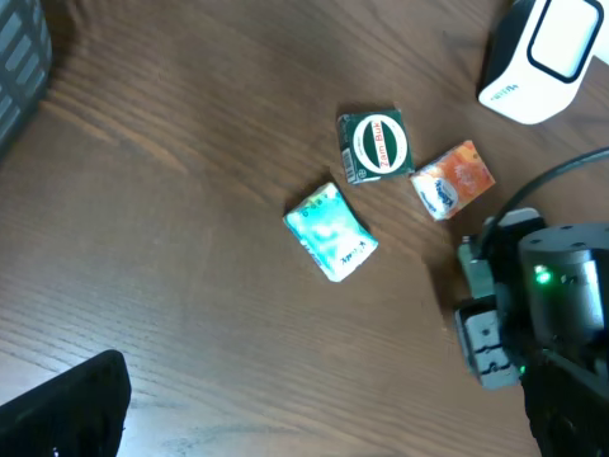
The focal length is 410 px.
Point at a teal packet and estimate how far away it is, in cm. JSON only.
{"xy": [338, 241], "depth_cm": 36.3}
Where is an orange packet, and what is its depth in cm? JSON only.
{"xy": [453, 179], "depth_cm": 41.4}
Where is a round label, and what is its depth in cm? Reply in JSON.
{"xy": [379, 139], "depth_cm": 39.2}
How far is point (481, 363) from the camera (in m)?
0.335
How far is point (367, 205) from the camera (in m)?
0.411
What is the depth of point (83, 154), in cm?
33.2
